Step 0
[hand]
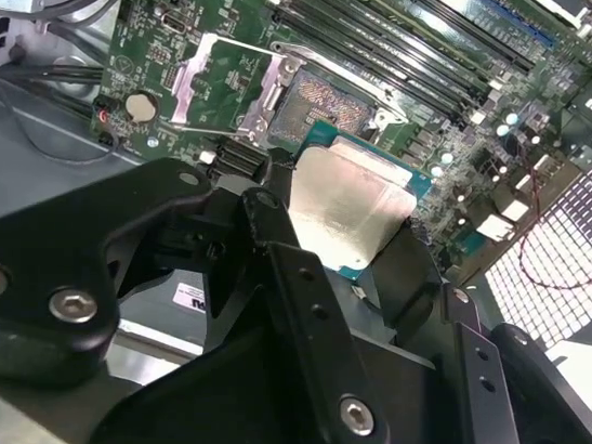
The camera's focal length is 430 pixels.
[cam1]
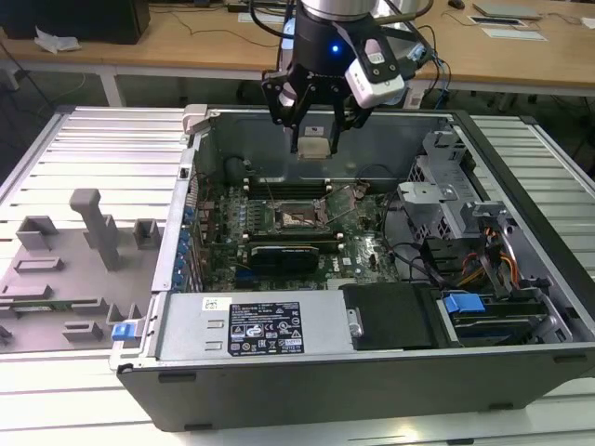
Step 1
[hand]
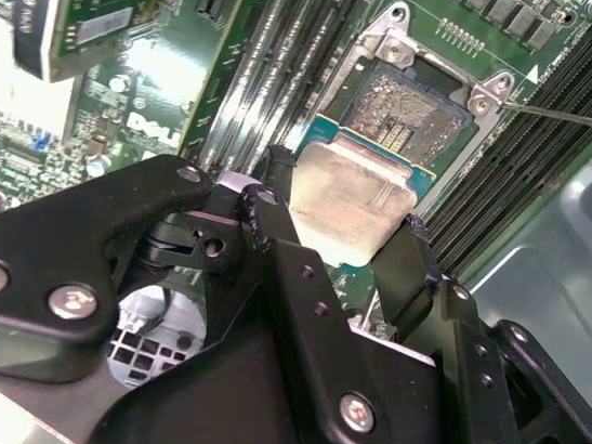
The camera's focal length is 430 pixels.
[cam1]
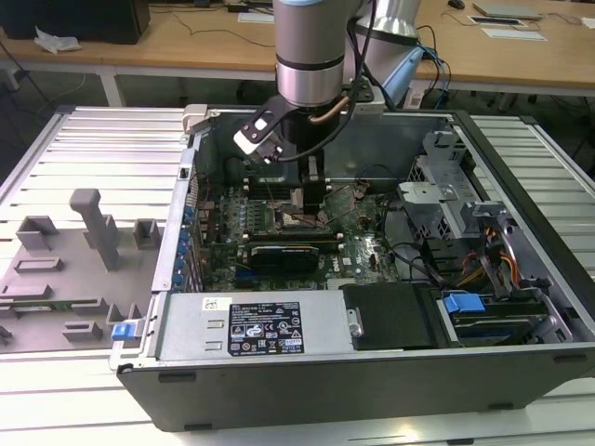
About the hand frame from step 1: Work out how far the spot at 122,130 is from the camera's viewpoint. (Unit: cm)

20.8 centimetres

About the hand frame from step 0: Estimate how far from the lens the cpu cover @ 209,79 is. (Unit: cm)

29.0 centimetres

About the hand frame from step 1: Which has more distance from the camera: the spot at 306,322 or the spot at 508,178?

the spot at 508,178

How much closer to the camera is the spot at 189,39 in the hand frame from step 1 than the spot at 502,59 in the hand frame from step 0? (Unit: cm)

8.0 centimetres

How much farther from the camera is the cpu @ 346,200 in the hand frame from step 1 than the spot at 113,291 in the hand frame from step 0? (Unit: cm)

7.6 centimetres

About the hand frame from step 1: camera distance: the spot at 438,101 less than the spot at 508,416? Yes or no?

no

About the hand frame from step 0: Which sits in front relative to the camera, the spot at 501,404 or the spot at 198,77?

the spot at 501,404

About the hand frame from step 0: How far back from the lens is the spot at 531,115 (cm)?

29.0 centimetres

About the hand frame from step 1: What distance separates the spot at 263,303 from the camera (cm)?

8.7 centimetres

